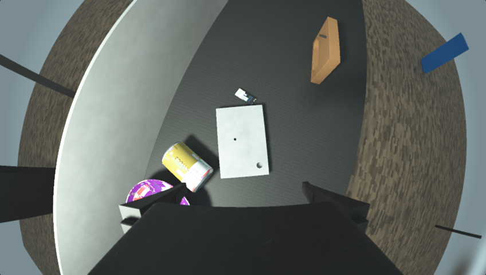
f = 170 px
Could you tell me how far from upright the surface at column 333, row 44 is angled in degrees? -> 90 deg.
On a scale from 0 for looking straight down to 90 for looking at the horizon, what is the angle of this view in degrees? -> 7 deg.
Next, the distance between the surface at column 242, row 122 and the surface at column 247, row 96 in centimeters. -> 8 centimeters.
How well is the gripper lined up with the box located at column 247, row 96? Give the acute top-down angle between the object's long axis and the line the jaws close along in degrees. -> 36 deg.
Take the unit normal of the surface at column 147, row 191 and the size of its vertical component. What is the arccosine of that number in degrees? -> 49 deg.
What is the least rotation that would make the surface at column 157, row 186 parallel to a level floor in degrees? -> 50 deg.
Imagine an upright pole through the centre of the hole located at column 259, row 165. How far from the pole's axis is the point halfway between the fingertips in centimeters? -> 4 centimeters.
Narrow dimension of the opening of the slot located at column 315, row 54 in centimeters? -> 5 centimeters.
